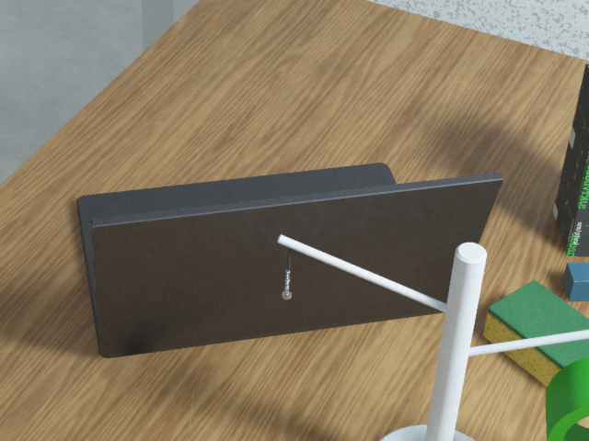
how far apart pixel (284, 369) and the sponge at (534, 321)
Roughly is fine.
24 centimeters
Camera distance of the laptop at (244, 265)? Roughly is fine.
Looks like 108 centimeters.
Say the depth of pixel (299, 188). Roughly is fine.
Depth: 135 centimeters.
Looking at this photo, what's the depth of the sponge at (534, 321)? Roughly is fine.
Estimated at 117 centimeters.
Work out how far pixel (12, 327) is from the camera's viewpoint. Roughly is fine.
I'd estimate 119 centimeters.
